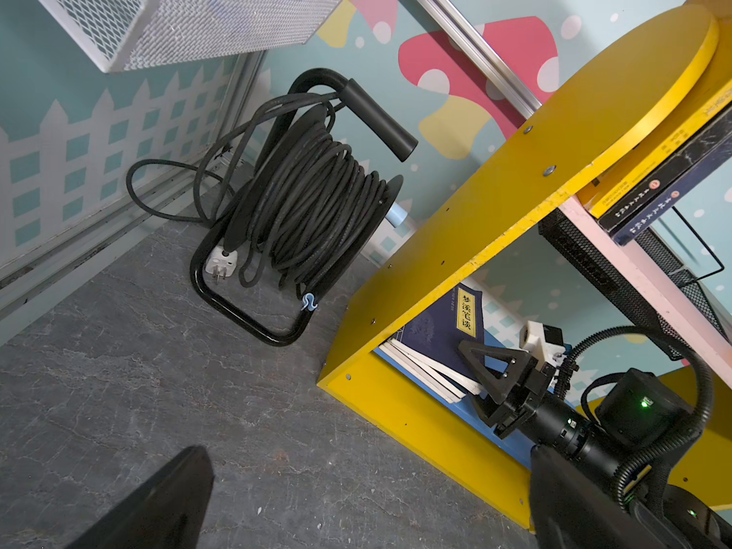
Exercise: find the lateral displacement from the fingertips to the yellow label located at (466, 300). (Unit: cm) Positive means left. -15
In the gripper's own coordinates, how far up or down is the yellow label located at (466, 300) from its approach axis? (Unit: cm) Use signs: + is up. -16
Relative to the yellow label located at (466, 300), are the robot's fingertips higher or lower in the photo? Lower.
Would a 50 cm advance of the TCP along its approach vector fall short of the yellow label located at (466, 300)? No.
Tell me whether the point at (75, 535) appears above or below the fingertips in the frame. Below.
